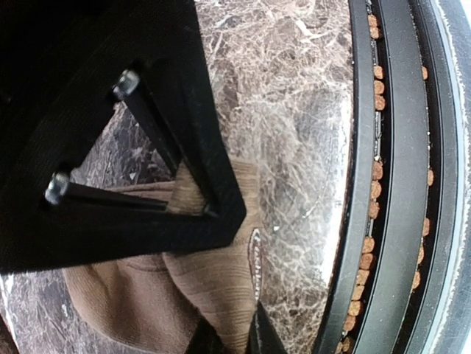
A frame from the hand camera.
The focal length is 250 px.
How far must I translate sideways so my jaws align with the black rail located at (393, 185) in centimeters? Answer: 7 cm to the right
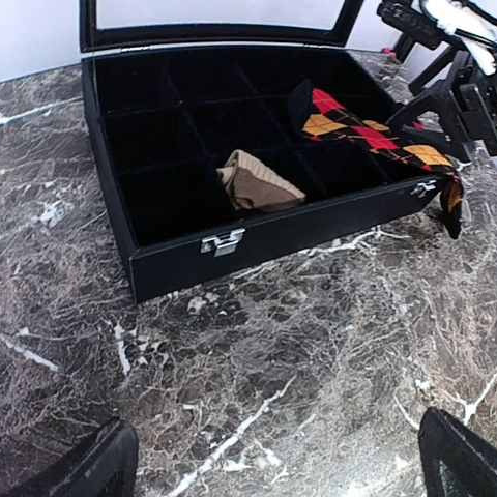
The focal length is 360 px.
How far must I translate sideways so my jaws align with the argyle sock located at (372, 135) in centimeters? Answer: 11 cm to the right
